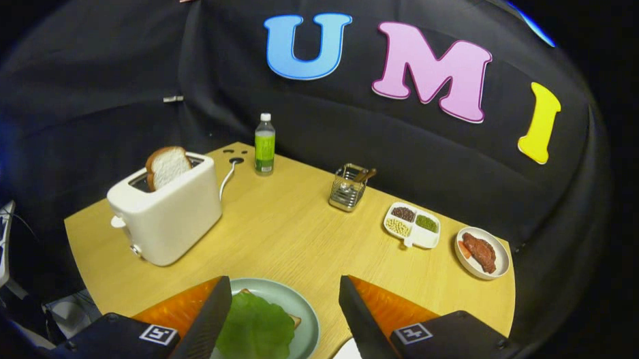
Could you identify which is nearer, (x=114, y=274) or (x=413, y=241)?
(x=114, y=274)

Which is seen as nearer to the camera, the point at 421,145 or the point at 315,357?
the point at 315,357

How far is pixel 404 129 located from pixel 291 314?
2.029 ft

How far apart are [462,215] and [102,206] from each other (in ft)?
3.72

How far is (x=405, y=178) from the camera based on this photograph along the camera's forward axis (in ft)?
2.29

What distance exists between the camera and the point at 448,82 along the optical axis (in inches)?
20.04

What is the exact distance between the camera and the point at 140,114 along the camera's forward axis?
2.300 feet

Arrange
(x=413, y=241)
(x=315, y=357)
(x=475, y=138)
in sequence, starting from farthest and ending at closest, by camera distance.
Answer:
(x=475, y=138) → (x=413, y=241) → (x=315, y=357)

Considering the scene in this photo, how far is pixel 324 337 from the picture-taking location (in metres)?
0.26

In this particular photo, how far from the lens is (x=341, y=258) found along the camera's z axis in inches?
16.78

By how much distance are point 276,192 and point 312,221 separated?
0.15m

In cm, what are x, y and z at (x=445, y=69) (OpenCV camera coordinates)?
(37.8, -36.9, 49.3)

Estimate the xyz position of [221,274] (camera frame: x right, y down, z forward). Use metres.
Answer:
(-0.171, 0.194, 0.337)

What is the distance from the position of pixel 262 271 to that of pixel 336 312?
160mm

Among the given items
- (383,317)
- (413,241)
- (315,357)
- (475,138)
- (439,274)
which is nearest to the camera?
(383,317)

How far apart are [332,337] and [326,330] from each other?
17mm

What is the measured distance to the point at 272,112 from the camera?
786mm

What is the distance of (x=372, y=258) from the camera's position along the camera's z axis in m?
0.44

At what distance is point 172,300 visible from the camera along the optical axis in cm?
8.7

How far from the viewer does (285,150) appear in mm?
837

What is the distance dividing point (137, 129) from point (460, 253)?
124.6 centimetres

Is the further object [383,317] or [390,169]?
[390,169]

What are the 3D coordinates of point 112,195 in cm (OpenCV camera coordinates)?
(-32.4, 2.1, 23.8)
